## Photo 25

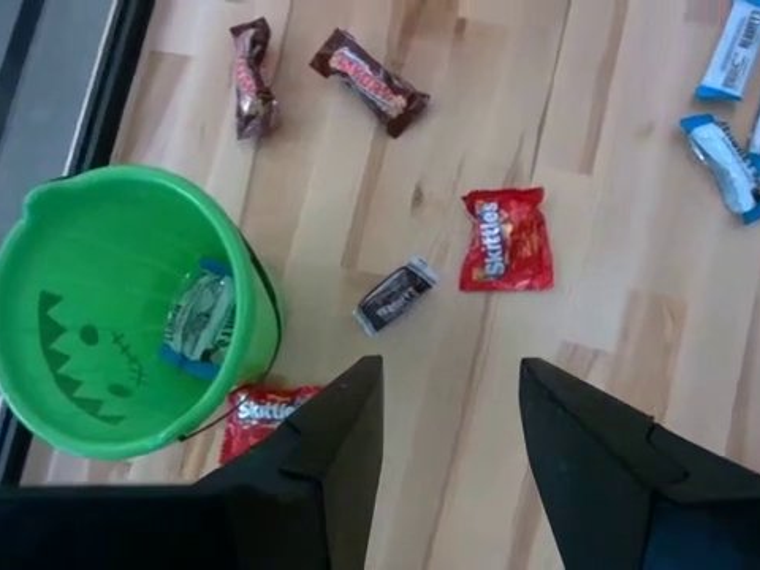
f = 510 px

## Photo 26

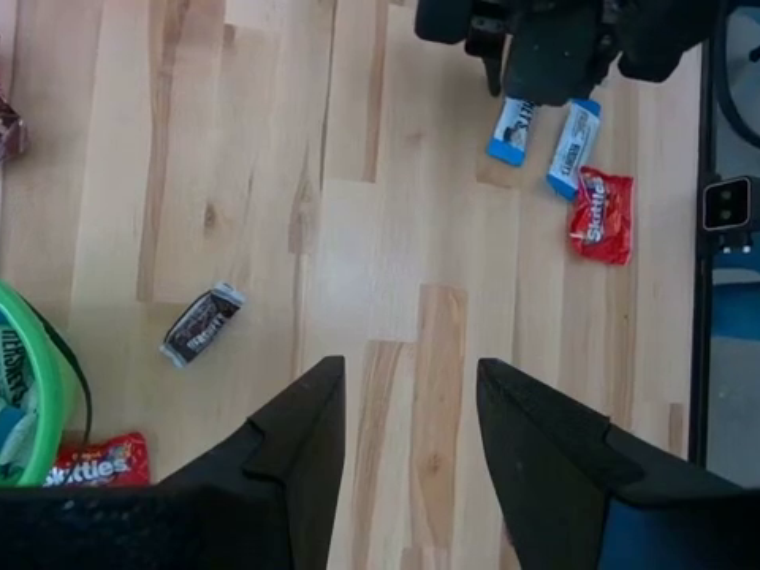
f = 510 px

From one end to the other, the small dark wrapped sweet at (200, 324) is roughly 7 cm.
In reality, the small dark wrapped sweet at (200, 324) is 3 cm wide.
